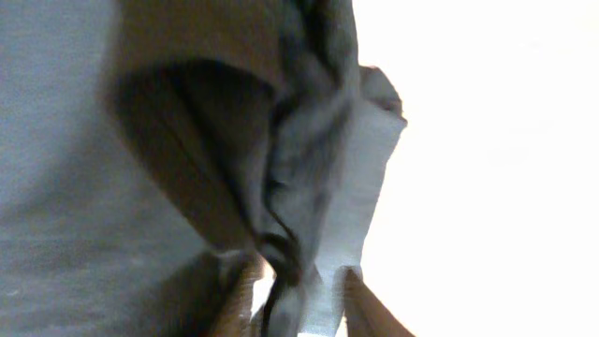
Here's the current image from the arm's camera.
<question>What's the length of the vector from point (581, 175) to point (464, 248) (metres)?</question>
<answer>They're about 0.088 m apart.</answer>
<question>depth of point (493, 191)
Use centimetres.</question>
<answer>19.9 cm, roughly.</answer>
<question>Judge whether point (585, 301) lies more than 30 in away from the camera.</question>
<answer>no</answer>
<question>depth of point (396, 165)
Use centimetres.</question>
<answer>The depth is 18.4 cm.</answer>
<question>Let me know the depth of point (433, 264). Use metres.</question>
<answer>I'd estimate 0.224 m.</answer>
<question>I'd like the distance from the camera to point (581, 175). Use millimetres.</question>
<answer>199 mm.</answer>
